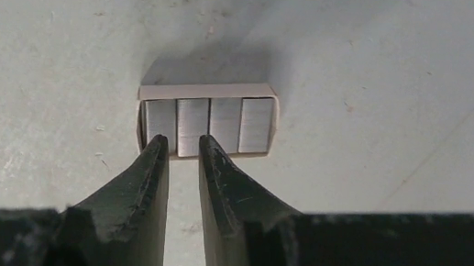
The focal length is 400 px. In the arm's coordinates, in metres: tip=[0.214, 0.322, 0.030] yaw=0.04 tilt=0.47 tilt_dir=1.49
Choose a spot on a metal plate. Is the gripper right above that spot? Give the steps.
Metal plate: at (192, 107)
Where the gripper would land: (180, 126)
Error right in the picture ≈ 0.005 m
Error up in the picture ≈ 0.008 m
Picture right, in the arm's axes = (cos(yaw), sin(yaw)) = (cos(0.04), sin(0.04)) = (0.999, 0.040)
Picture up, in the arm's axes = (-sin(yaw), cos(yaw)) = (-0.040, 0.999)
Move = error right × picture right + error up × picture up = 0.005 × (0.999, 0.040) + 0.008 × (-0.040, 0.999) = (0.005, 0.008) m
New position = tip + move = (0.214, 0.322) + (0.005, 0.008) = (0.219, 0.330) m
Distance to move = √(0.005² + 0.008²) = 0.009 m
Lined up (within 0.02 m)? 0.009 < 0.02, so yes
